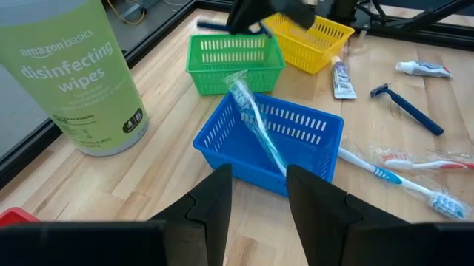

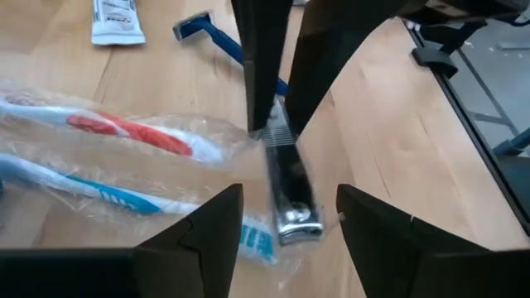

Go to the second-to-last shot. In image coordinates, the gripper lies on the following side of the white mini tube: left.
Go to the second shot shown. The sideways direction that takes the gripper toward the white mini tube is left.
